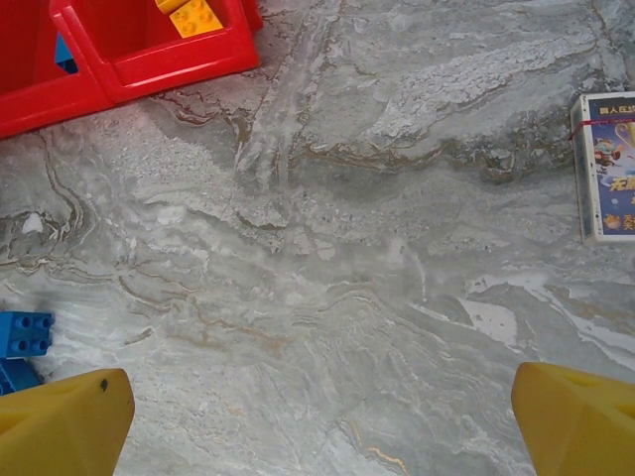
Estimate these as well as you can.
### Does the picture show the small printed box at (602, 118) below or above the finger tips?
Above

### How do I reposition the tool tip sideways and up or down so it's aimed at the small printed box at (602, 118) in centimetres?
16.3cm right / 4.0cm up

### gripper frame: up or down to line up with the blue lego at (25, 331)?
Down

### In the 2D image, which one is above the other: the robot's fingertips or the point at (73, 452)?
The robot's fingertips

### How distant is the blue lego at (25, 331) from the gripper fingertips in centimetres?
Around 28.3cm

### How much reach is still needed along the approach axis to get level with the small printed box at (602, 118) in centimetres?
Around 15.9cm

